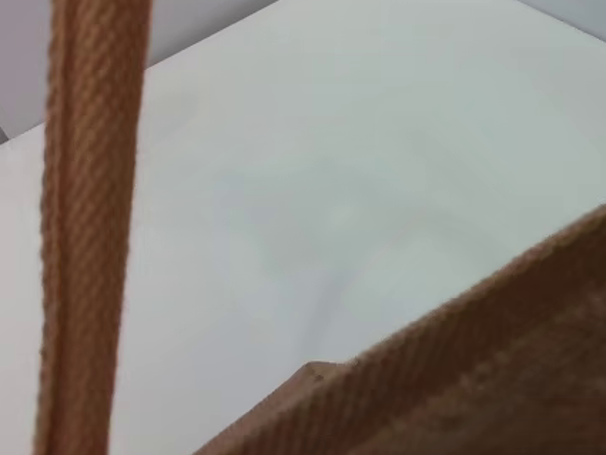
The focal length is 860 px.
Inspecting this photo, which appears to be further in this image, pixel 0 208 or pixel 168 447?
pixel 0 208

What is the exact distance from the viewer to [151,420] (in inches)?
19.19

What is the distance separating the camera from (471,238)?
504 millimetres

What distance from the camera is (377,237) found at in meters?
0.536

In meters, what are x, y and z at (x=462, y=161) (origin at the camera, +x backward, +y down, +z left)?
(-0.562, -0.043, -0.105)

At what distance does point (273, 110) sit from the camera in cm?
70.3

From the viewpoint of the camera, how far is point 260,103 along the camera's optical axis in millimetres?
719

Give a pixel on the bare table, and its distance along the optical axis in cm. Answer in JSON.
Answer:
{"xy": [350, 170], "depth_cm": 60.1}

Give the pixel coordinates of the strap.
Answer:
(94, 170)

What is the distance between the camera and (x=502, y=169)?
542 millimetres

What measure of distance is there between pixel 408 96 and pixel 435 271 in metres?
0.196

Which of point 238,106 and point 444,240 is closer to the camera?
point 444,240

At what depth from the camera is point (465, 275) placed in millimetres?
484

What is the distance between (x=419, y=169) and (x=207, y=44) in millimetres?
350

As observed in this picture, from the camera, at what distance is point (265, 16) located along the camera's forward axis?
2.788ft

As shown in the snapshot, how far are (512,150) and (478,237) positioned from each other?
81mm

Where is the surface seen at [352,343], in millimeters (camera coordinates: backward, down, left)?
(-476, 63, -27)

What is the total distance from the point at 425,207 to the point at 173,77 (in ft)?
1.188
